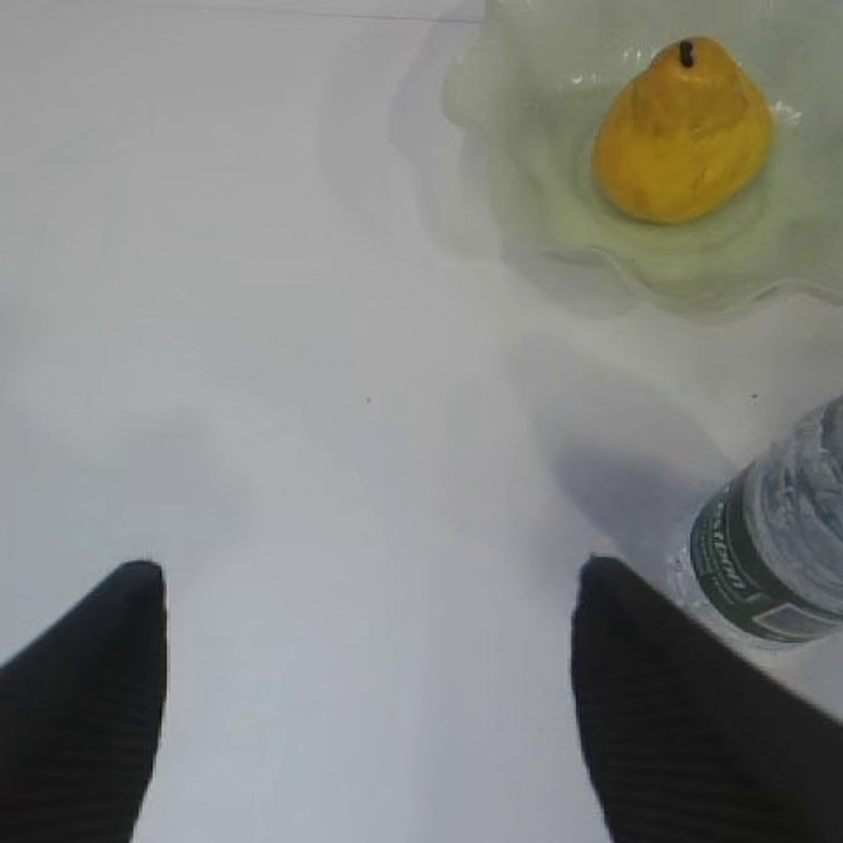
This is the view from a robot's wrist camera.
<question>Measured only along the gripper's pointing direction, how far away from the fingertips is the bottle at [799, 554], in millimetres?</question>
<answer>111</answer>
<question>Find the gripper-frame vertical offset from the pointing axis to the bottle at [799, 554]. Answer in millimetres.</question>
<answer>down 56</answer>
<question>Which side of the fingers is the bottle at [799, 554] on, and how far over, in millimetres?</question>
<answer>right 122</answer>
